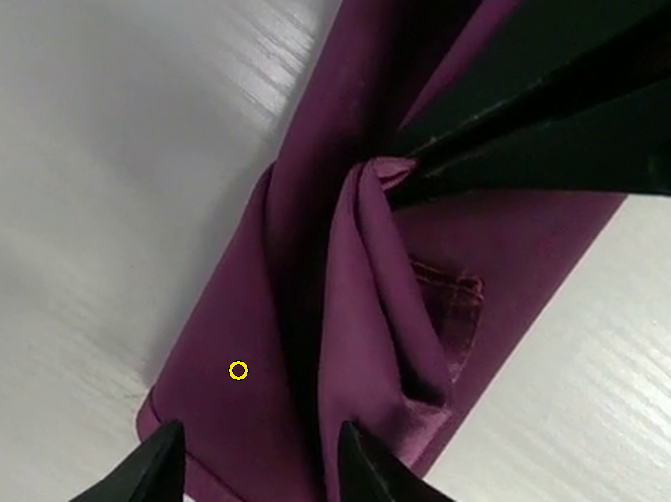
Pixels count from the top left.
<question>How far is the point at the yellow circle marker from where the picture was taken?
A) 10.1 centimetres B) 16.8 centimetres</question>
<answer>B) 16.8 centimetres</answer>
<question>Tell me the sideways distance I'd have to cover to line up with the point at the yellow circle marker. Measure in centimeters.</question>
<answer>0.5 centimetres left</answer>
